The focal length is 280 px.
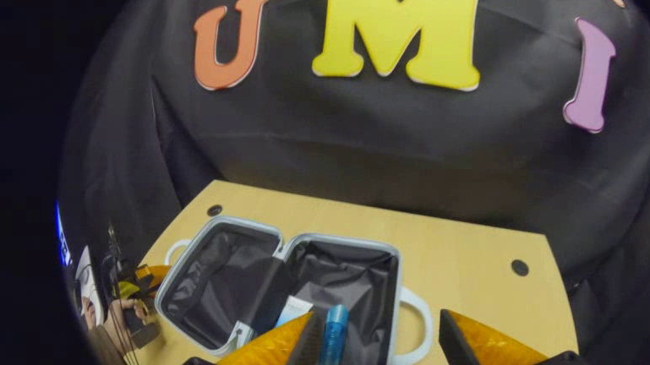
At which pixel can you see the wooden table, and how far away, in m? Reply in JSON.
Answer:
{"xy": [479, 304], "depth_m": 0.421}

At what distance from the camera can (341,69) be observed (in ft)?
1.83

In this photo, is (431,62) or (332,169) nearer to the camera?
(431,62)

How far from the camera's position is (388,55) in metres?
0.51

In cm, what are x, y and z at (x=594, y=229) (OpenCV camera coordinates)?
(78.3, 11.2, 51.8)

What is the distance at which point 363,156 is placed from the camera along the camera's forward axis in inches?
26.10

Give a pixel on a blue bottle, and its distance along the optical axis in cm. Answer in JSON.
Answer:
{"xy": [334, 342], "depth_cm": 36.3}

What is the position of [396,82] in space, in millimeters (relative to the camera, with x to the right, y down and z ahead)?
(138, -242, 534)

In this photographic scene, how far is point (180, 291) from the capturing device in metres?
0.45

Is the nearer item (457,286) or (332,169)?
(457,286)

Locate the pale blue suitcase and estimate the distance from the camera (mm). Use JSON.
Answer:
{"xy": [341, 245], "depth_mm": 518}

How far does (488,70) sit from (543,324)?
588mm

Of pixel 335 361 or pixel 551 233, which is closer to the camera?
pixel 335 361

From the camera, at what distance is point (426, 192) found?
0.66 m

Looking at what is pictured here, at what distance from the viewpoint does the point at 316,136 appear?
664 millimetres

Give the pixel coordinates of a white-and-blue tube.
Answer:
(293, 311)

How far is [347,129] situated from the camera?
0.64 meters

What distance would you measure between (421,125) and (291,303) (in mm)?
482

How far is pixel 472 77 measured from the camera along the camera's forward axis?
18.16 inches

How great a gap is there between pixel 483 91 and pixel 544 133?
0.17 meters

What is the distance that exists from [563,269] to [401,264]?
27.69 inches
